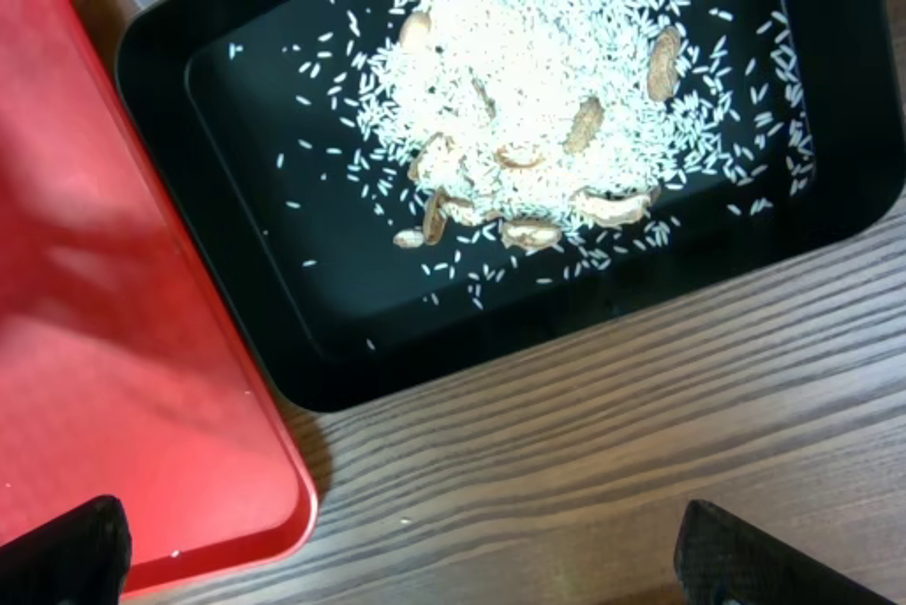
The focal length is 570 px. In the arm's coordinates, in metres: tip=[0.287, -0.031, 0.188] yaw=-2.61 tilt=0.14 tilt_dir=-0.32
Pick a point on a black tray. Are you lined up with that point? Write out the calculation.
Black tray: at (355, 341)
Going straight down, the gripper lands at: (441, 260)
Gap right in the image ≈ -0.044 m
Gap up in the image ≈ -0.045 m
Image right, in the arm's axes = (cos(yaw), sin(yaw)) = (cos(-2.61), sin(-2.61)) = (-0.862, -0.507)
Image up, in the arm's axes = (-sin(yaw), cos(yaw)) = (0.507, -0.862)
Move = gap right × image right + gap up × image up = -0.044 × (-0.862, -0.507) + (-0.045) × (0.507, -0.862) = (0.015, 0.061) m
Goal = tip + move = (0.287, -0.031) + (0.015, 0.061) = (0.302, 0.030) m
Length of the move = √(0.015² + 0.061²) = 0.063 m
Lined up (within 0.02 m)? 0.063 ≥ 0.02, so no
